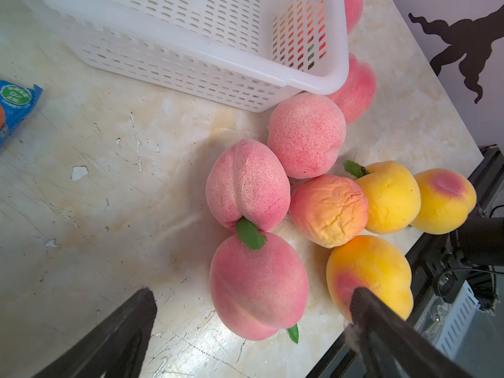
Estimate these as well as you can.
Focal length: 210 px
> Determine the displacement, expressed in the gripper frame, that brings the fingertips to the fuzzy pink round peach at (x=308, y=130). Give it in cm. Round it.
5 centimeters right, 4 centimeters up, 13 centimeters forward
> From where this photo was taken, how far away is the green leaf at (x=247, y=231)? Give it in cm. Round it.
16 centimeters
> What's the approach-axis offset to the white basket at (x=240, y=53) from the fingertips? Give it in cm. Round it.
10 centimeters
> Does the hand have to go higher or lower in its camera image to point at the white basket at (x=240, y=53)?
up
